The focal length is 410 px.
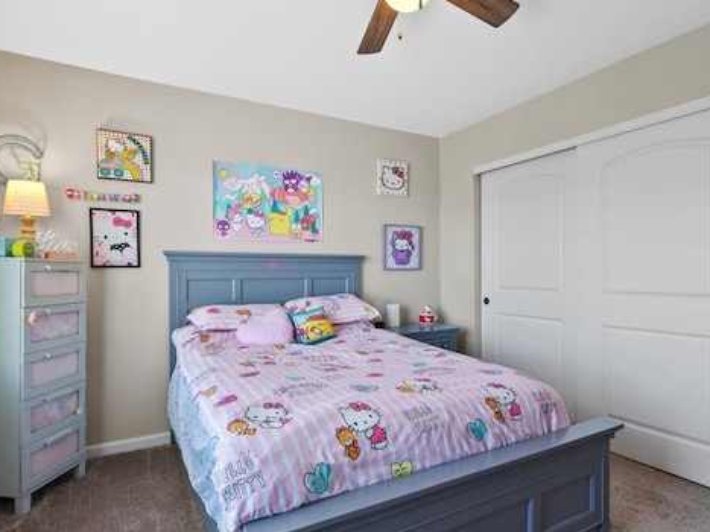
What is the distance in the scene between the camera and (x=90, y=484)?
221 cm

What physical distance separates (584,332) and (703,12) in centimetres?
188

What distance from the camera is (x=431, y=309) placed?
3726 mm

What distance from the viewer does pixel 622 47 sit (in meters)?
2.47

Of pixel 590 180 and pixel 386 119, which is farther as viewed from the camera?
pixel 386 119

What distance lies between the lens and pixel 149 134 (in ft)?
9.10

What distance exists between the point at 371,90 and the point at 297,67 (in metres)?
0.59

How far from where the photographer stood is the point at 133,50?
241cm

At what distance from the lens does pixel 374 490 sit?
123 centimetres

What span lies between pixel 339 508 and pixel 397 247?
2.77 m

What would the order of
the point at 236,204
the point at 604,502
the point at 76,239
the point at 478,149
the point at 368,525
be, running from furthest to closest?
the point at 478,149, the point at 236,204, the point at 76,239, the point at 604,502, the point at 368,525

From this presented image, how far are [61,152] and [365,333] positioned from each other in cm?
226

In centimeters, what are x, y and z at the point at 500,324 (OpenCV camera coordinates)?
(123, 50, 349)

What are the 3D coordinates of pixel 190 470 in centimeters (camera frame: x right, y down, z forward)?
(-72, 89, 175)

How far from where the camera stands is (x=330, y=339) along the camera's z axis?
2.69 meters

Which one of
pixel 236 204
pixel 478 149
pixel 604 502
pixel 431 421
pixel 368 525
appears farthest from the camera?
pixel 478 149

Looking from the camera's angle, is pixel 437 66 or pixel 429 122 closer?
pixel 437 66

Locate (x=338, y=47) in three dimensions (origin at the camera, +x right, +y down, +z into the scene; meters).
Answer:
(-0.10, -1.27, 2.42)

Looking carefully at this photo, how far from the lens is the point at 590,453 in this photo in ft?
5.42

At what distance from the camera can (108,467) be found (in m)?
2.41

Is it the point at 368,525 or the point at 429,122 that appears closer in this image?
the point at 368,525

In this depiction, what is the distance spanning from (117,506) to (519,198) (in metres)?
3.30

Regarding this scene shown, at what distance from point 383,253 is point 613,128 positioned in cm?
187
